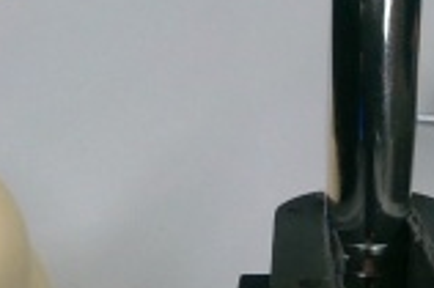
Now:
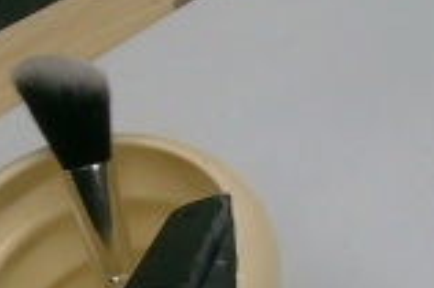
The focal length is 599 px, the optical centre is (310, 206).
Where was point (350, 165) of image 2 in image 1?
[174, 145]
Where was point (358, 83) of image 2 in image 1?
[187, 60]
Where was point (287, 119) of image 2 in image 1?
[109, 101]
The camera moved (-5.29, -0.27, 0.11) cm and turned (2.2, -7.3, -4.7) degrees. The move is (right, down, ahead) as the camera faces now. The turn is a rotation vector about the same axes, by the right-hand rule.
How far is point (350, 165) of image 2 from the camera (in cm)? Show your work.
In image 1: (174, 145)
Lens distortion: small
Corrected for the turn = (174, 145) rotated by (-2.2, 7.3, 4.7) degrees = (257, 162)
Shift in x = 257 - 350 = -93 px
Pixels from centre = 257 - 310 = -53 px
Depth = (focal length × move right - pixels from centre × move ahead) / shift = (599 × (-5.29) - (-53) × 0.11) / (-93) = (-3168.71 - (-5.83)) / (-93) = -3162.88 / (-93) = 34.0 cm
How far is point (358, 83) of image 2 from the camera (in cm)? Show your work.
In image 1: (187, 60)
Lens distortion: small
Corrected for the turn = (187, 60) rotated by (-2.2, 7.3, 4.7) degrees = (277, 80)
Shift in x = 277 - 358 = -81 px
Pixels from centre = 277 - 310 = -33 px
Depth = (focal length × move right - pixels from centre × move ahead) / shift = (599 × (-5.29) - (-33) × 0.11) / (-81) = (-3168.71 - (-3.63)) / (-81) = -3165.08 / (-81) = 39.1 cm
